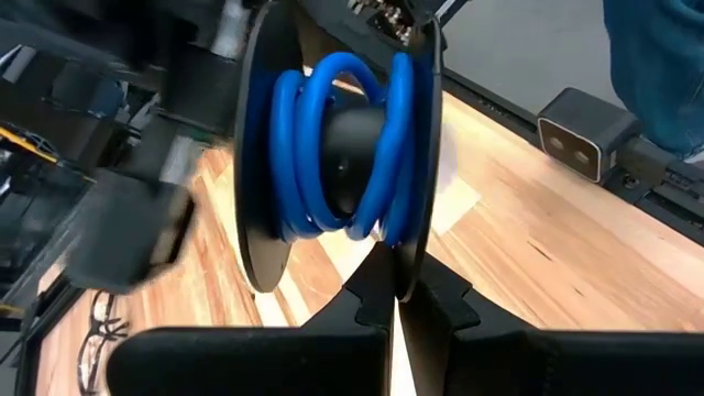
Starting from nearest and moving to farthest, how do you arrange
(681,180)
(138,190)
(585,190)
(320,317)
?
(320,317), (138,190), (681,180), (585,190)

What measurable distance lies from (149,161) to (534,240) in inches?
9.13

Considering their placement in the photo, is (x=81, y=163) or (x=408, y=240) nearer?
(x=408, y=240)

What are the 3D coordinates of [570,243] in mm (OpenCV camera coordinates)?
(139, 27, 229)

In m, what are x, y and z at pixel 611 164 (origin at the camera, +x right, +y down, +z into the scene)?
(0.148, -0.021, 0.204)

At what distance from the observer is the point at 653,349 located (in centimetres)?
3.4

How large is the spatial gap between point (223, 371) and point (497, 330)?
1.65 inches

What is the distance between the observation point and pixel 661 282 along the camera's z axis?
0.20 metres

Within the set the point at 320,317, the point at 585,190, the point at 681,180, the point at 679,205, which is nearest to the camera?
the point at 320,317

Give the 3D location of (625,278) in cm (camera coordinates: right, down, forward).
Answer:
(15.8, 4.5, 20.6)

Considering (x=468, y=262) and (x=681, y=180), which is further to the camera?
(x=468, y=262)

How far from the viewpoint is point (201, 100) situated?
0.389 feet

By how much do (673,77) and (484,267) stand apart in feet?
1.82

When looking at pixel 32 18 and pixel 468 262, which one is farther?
pixel 468 262

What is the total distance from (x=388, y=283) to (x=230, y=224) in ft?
1.32

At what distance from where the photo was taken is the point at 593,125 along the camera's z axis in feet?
0.65

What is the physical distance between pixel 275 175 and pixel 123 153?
0.52m

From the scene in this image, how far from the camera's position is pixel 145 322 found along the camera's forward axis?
46.2 centimetres

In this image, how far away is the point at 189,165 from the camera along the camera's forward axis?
0.12m

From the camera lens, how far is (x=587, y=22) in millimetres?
1111

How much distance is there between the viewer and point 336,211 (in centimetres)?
10.5

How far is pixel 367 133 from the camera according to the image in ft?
0.32

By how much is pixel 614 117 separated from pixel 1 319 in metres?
3.30
